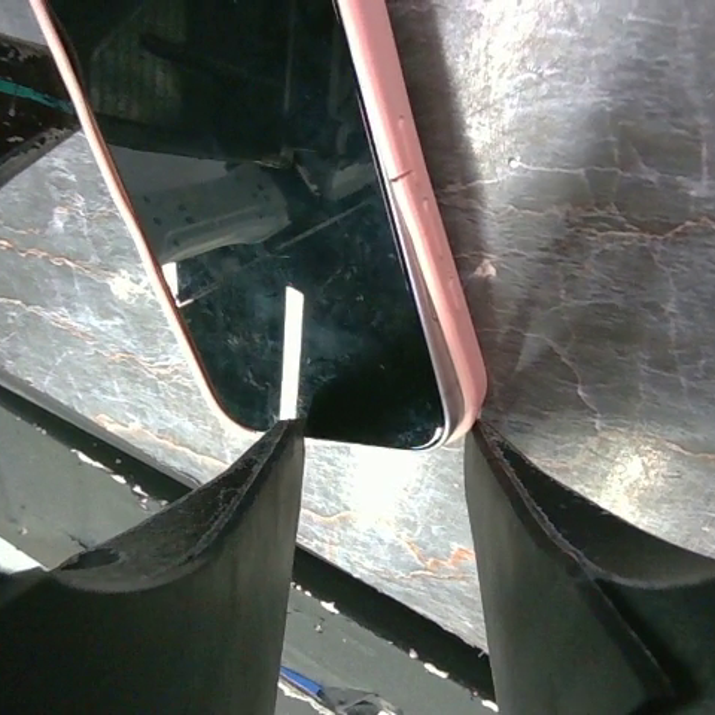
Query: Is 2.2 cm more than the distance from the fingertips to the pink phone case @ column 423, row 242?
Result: nope
